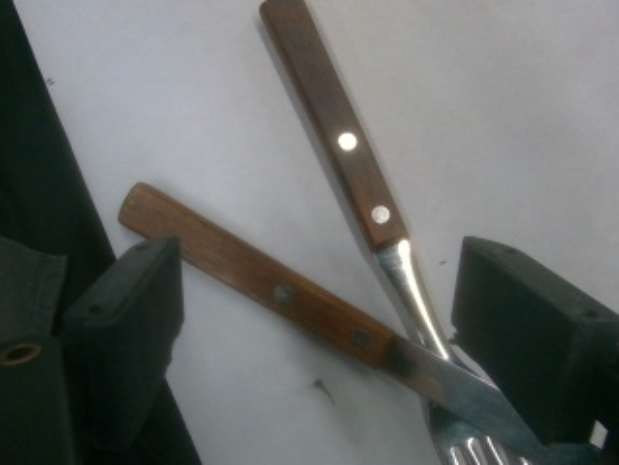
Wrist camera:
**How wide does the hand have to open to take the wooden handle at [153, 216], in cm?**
1.4

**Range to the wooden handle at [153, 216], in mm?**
143

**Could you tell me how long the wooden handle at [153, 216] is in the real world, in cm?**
10.0

